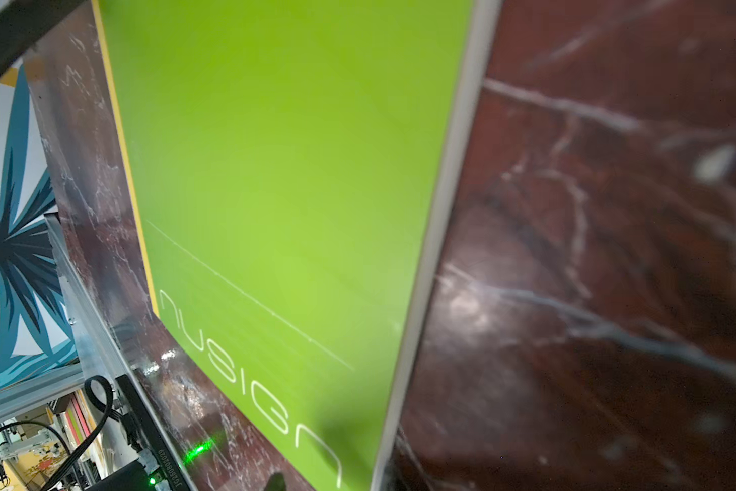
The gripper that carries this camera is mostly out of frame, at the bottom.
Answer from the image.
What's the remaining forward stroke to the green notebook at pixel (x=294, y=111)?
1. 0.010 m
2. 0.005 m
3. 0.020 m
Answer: 3.
